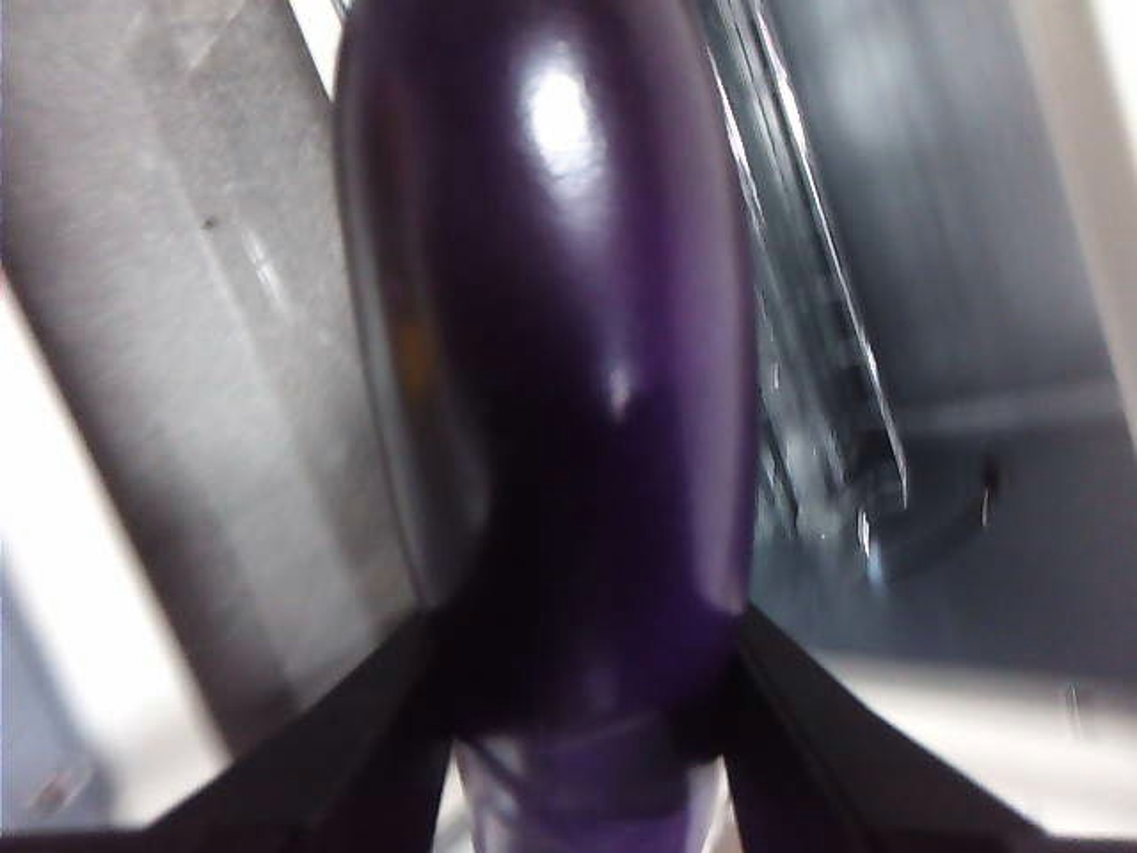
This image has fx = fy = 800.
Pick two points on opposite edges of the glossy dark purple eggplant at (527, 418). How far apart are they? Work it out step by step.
Actual size ~ 4.3 cm
Endpoints: (383, 438), (756, 387)
Size in the image = sqrt((756 - 383)**2 + (438 - 387)**2) = 376 px
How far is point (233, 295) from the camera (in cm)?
22.6
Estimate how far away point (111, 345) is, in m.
0.204
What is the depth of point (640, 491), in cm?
8.4
